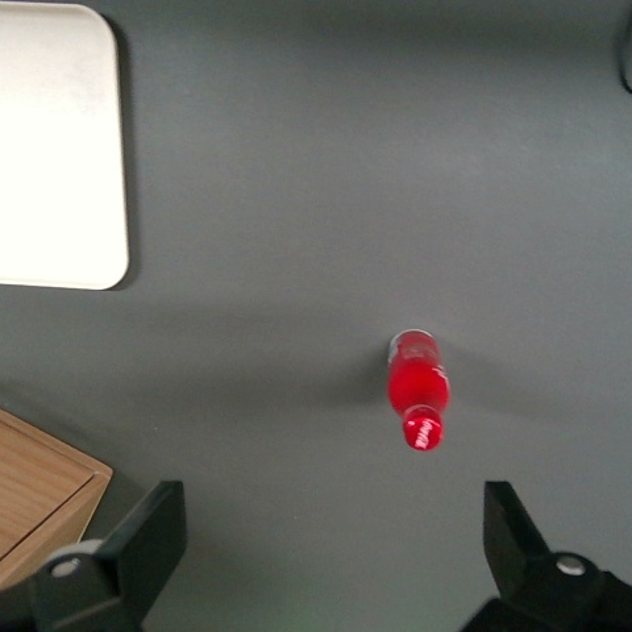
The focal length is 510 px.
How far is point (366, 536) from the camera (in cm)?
59.7
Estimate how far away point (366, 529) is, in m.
0.59
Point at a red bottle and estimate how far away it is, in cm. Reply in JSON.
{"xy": [420, 389], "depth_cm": 40.0}
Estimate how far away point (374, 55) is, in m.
0.47
